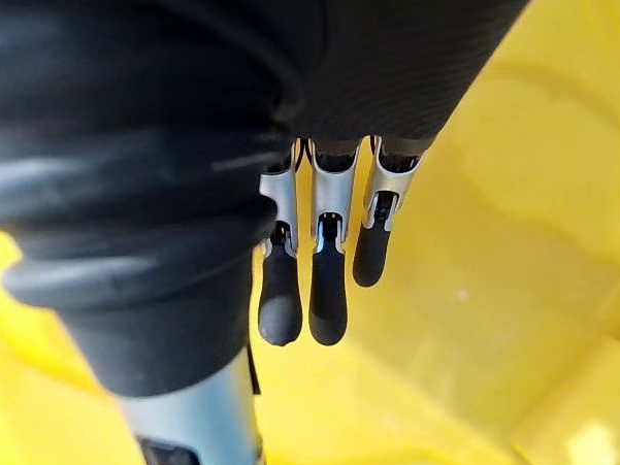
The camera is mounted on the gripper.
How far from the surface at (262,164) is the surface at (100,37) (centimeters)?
3 cm

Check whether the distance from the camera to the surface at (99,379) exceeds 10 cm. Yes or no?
no

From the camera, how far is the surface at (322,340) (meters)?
0.13 m

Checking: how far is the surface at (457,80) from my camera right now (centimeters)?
7 cm

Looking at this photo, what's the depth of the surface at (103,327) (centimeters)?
6 cm

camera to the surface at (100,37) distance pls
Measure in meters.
0.04 m

